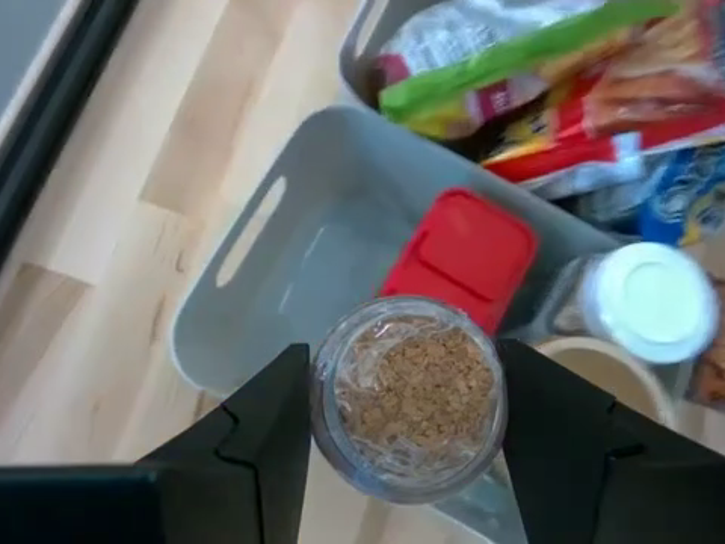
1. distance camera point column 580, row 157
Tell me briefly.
Depth: 20.7 centimetres.
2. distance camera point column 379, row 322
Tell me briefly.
Depth: 9.2 centimetres.
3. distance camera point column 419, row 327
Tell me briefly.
Depth: 9.1 centimetres.
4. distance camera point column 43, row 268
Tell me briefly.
Depth: 26.6 centimetres.
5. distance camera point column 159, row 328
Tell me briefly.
Depth: 26.4 centimetres.
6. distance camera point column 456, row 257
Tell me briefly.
Depth: 20.0 centimetres.
